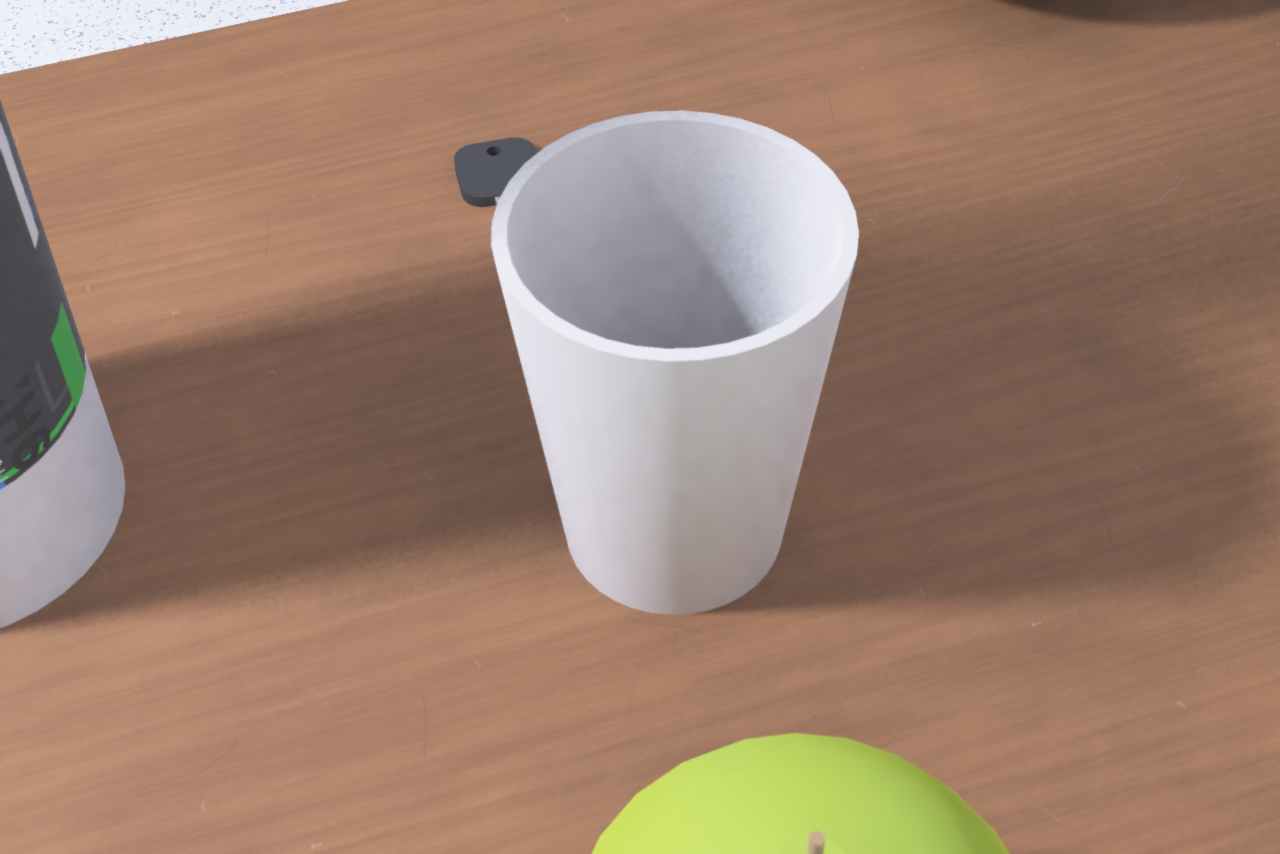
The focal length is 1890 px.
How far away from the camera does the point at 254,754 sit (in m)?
0.396

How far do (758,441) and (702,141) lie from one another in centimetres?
6.5

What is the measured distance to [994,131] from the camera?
0.526 m

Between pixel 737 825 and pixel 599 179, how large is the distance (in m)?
0.149

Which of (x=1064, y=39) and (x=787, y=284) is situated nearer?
(x=787, y=284)

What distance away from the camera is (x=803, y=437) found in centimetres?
38.9

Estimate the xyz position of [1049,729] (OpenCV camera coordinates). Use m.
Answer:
(0.086, 0.064, 0.397)

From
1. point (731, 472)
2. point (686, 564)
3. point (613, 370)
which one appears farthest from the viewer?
point (686, 564)

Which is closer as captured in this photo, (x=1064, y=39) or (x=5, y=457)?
(x=5, y=457)

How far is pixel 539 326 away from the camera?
1.151 ft

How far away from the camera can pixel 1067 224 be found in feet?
1.641

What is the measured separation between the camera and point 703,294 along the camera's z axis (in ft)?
1.362

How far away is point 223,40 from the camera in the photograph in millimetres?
558

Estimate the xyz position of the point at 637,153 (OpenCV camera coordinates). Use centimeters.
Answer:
(-0.1, -5.6, 39.1)

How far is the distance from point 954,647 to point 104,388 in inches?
8.47

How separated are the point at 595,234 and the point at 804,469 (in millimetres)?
84

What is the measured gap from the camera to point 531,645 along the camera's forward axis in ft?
1.355
